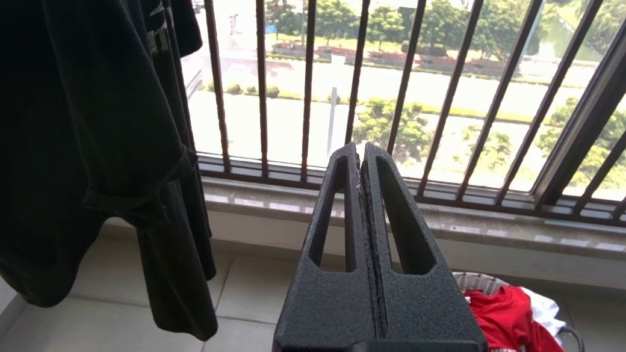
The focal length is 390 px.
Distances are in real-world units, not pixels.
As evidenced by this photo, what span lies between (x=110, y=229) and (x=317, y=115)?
85.6 cm

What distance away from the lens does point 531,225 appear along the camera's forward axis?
1212 mm

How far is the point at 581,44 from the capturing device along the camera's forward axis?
904 millimetres

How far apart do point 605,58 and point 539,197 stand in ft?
1.480

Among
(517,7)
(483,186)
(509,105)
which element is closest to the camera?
(517,7)

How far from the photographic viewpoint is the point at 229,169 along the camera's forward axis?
4.084ft

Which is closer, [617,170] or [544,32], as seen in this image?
[544,32]

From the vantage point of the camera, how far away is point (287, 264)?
4.503ft

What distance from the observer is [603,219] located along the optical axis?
3.887 feet

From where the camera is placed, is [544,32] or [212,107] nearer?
[544,32]

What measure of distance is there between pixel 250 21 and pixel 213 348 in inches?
36.13

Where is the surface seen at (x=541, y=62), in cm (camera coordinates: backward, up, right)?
(-93.7, 28.0, 56.1)

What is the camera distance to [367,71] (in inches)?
39.66

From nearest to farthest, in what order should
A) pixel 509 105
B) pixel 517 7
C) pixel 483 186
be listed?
pixel 517 7 < pixel 509 105 < pixel 483 186

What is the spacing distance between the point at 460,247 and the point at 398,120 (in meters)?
0.475

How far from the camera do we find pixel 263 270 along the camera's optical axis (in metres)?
1.349

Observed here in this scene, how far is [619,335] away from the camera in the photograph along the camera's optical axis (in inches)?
48.57

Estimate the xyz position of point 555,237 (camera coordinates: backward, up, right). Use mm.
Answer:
(-1185, -191, 752)

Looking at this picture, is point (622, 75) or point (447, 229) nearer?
point (622, 75)

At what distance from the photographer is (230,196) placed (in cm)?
124.8

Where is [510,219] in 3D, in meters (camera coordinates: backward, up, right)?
(-1.222, -0.140, 0.627)

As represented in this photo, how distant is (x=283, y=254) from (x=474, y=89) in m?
0.811

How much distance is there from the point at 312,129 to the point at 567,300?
1058 mm
